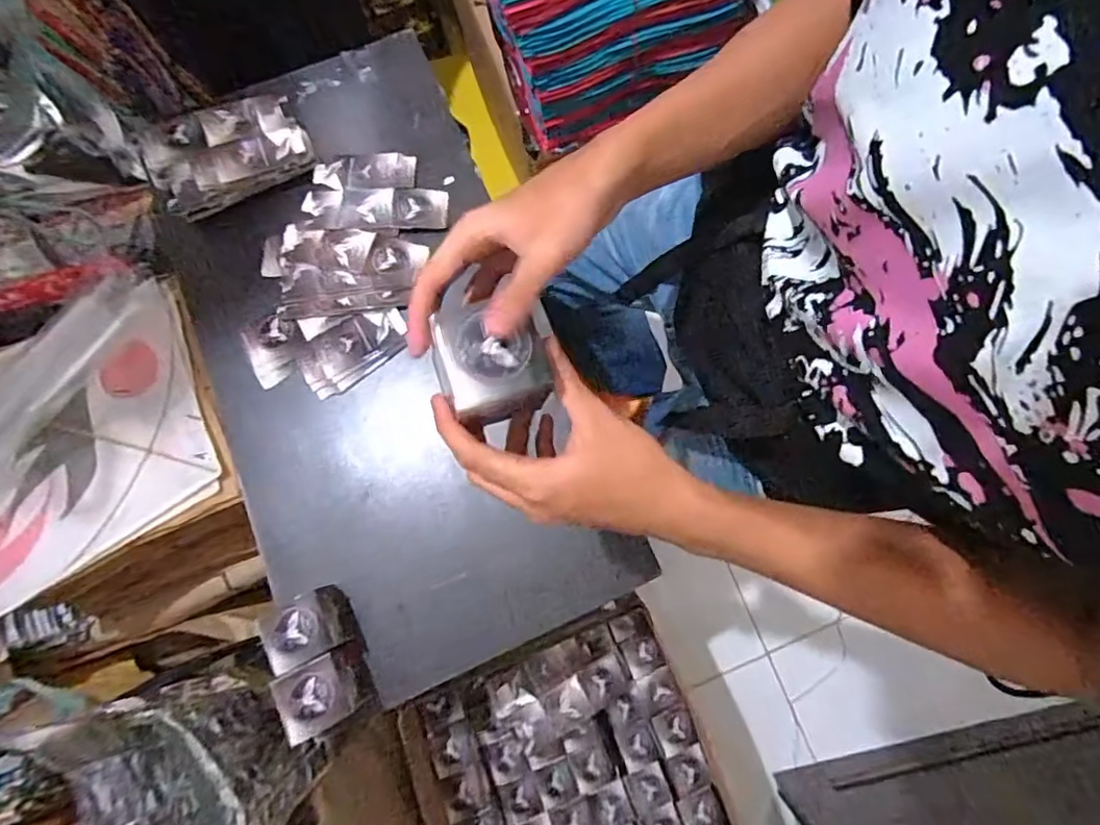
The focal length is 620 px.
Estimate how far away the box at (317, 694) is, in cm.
60.0
